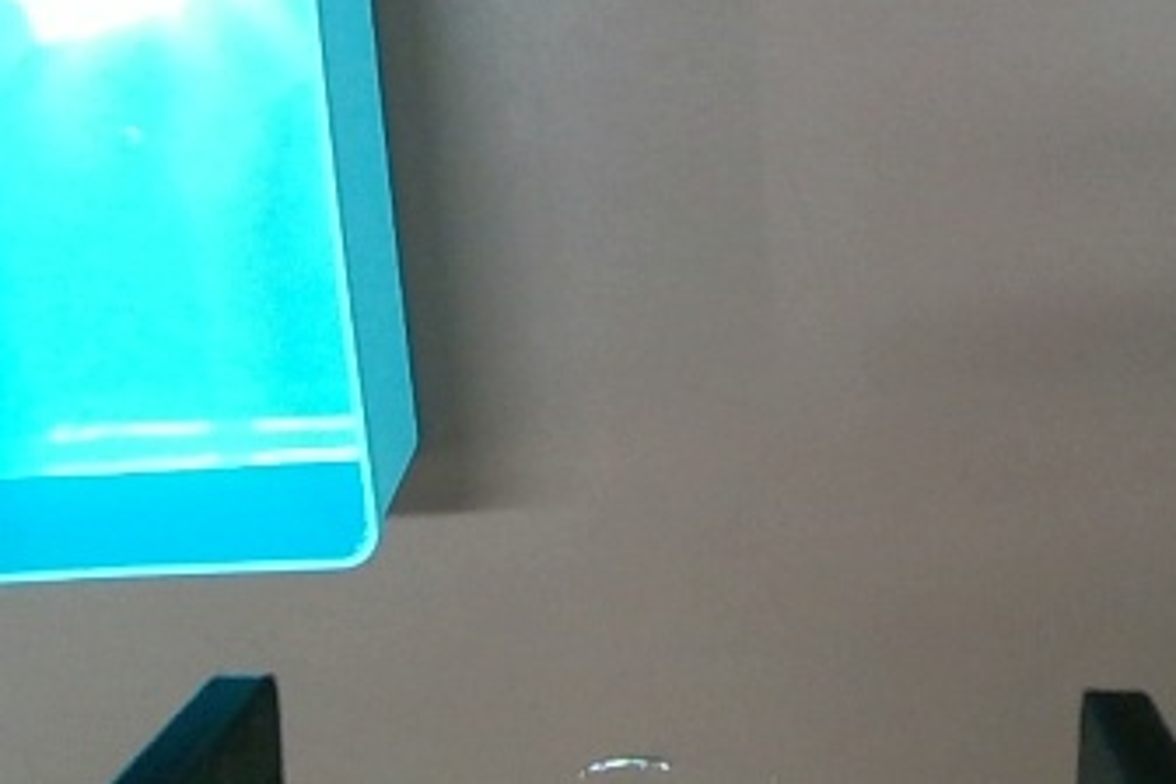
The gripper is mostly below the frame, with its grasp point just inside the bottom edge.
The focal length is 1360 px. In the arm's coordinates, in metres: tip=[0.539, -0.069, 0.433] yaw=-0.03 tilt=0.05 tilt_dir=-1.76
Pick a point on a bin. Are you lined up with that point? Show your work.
Bin: at (365, 96)
Where the gripper would land: (751, 262)
Error right in the image ~ -0.156 m
Error up in the image ~ 0.077 m
Image right, in the arm's axes = (cos(yaw), sin(yaw)) = (cos(-0.03), sin(-0.03)) = (1.000, -0.030)
Image up, in the arm's axes = (-sin(yaw), cos(yaw)) = (0.030, 1.000)
Move = error right * image right + error up * image up = -0.156 * (1.000, -0.030) + 0.077 * (0.030, 1.000) = (-0.154, 0.082) m
Target = tip + move = (0.539, -0.069) + (-0.154, 0.082) = (0.385, 0.013) m
Distance to move = sqrt((-0.154)**2 + 0.082**2) = 0.174 m
Lined up (within 0.02 m)? 0.174 >= 0.02, so no
